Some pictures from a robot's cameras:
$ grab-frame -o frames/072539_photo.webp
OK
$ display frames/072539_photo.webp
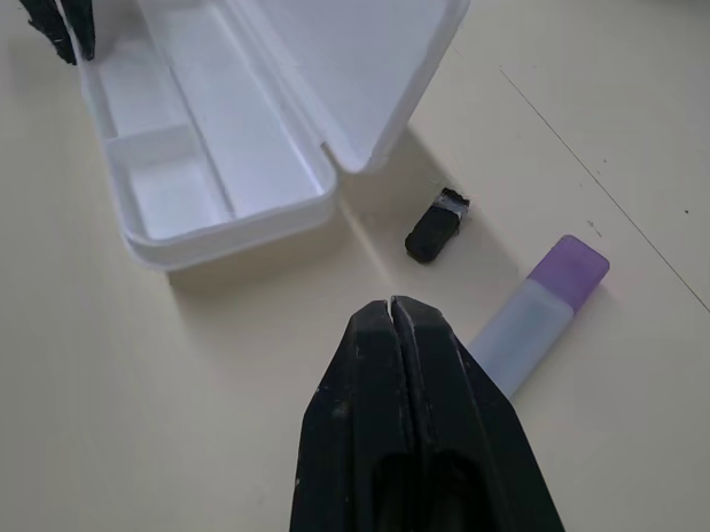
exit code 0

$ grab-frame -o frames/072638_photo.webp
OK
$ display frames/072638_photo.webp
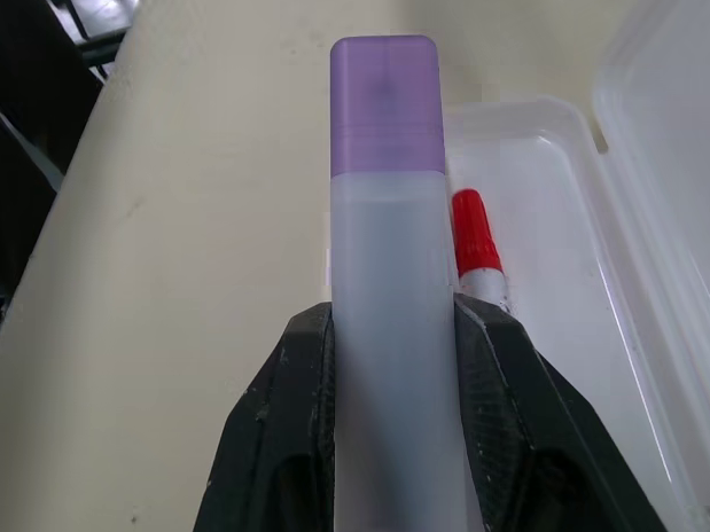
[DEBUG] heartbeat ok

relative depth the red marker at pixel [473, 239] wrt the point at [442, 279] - 46 mm
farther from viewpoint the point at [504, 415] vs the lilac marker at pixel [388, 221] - The lilac marker at pixel [388, 221]
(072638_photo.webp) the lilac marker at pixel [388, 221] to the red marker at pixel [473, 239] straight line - 52 mm
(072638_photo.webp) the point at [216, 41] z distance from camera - 239 mm
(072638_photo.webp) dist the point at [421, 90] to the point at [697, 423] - 105 mm
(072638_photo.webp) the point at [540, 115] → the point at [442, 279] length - 112 mm
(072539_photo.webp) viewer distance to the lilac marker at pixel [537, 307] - 197 mm
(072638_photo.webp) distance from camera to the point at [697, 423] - 111 mm
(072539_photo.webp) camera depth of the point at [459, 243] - 230 mm
